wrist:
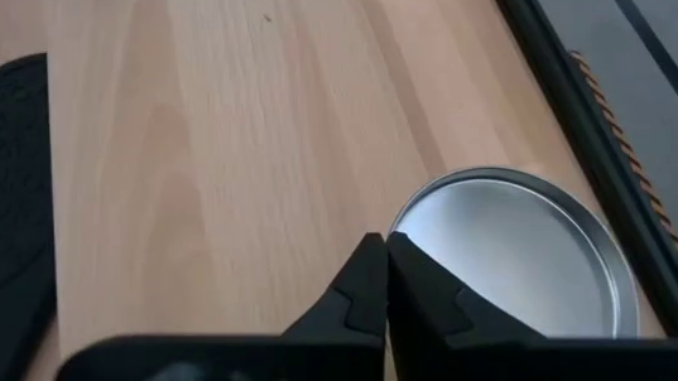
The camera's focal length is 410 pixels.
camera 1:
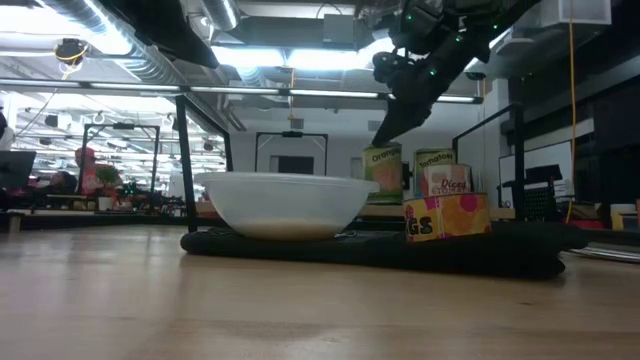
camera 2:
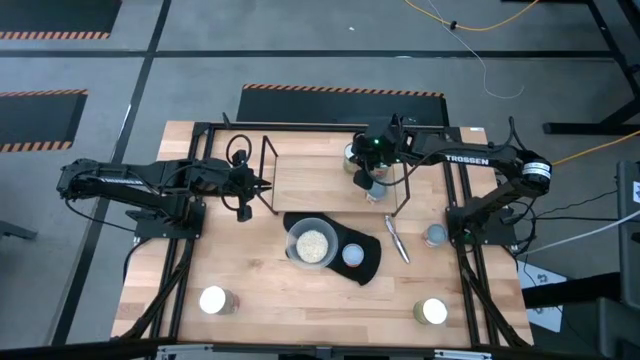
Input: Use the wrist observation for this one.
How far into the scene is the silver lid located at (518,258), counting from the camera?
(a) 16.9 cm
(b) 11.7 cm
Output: b
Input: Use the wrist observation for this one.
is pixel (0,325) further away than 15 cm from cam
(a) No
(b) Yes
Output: b
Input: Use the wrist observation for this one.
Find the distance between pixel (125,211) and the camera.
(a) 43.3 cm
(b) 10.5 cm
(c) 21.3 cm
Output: c
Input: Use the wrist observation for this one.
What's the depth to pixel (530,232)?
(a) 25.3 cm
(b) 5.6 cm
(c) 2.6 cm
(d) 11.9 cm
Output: d
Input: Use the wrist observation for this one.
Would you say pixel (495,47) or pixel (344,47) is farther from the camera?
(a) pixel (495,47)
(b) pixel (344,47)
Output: a
